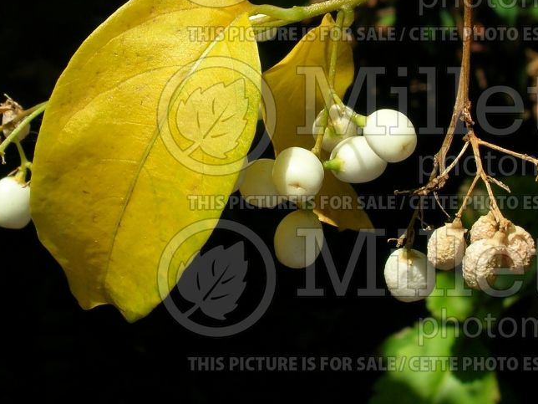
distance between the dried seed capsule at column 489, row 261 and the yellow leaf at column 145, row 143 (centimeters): 4.4
